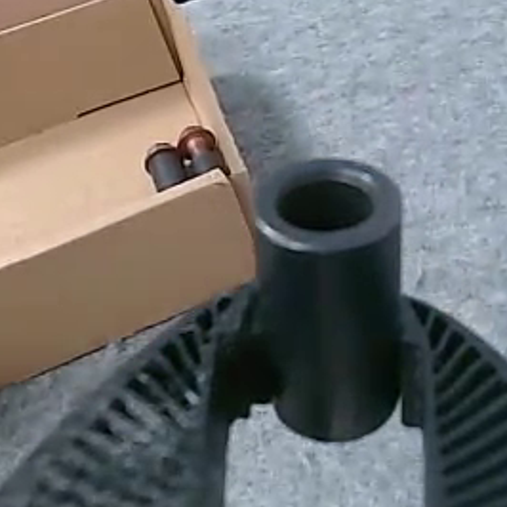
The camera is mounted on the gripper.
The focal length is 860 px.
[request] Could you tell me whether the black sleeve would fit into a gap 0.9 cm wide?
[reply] no
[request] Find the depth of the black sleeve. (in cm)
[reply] Around 11.1 cm.
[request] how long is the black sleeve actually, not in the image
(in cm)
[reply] Approximately 4.2 cm.
